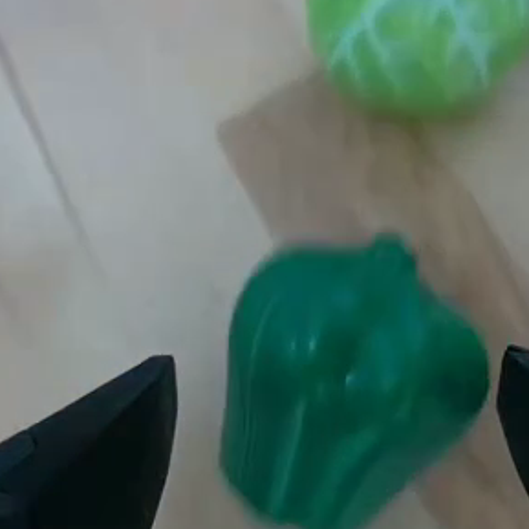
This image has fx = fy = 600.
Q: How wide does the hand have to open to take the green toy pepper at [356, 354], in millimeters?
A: around 51 mm
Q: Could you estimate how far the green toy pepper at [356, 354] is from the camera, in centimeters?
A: around 10.0 cm
